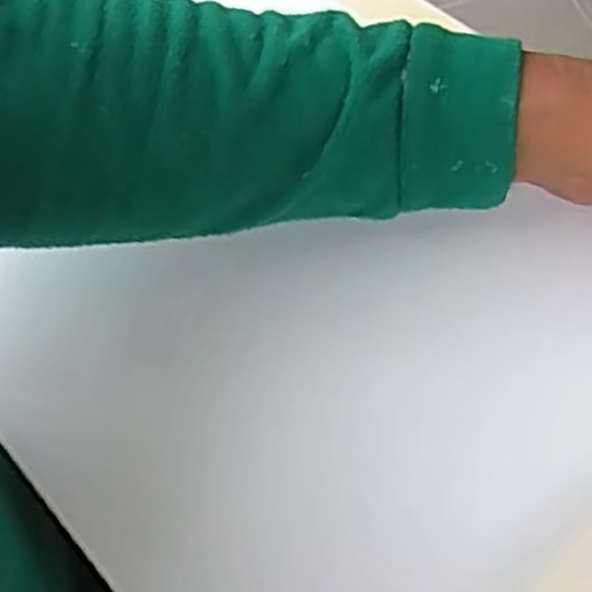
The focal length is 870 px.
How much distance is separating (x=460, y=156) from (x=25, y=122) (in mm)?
141

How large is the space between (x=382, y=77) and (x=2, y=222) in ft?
0.465

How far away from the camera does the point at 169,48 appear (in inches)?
11.28

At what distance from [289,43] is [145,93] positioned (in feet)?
0.165

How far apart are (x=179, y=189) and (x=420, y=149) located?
84mm

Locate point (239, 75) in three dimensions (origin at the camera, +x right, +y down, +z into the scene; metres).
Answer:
(-0.019, -0.074, 0.288)

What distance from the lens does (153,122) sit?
286 millimetres

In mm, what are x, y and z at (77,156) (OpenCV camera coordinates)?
(-71, -47, 294)

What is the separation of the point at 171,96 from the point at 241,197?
0.142 ft

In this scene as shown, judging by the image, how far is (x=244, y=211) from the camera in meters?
0.313

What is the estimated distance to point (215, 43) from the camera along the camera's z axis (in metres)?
0.291

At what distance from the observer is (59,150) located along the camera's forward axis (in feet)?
0.960

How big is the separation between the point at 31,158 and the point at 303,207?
0.092 meters

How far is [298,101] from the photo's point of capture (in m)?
0.287

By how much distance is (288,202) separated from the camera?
0.309 meters

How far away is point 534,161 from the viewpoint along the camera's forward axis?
28.6 centimetres

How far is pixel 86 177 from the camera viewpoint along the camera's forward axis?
302 mm

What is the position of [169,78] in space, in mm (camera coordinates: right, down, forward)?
(-41, -71, 285)
